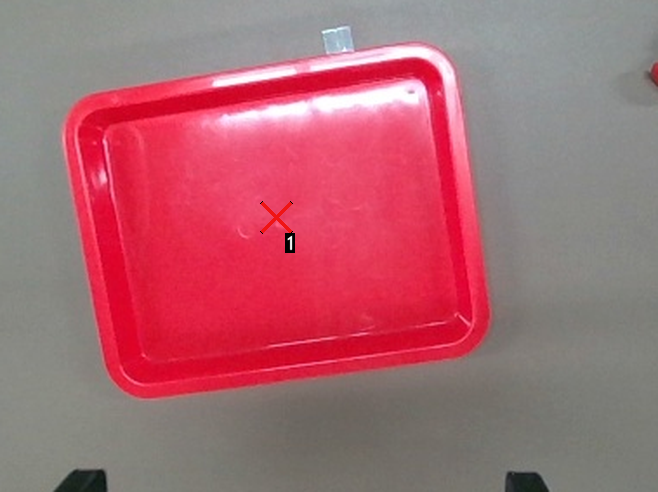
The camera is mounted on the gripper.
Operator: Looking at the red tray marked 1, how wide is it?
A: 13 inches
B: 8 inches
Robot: A
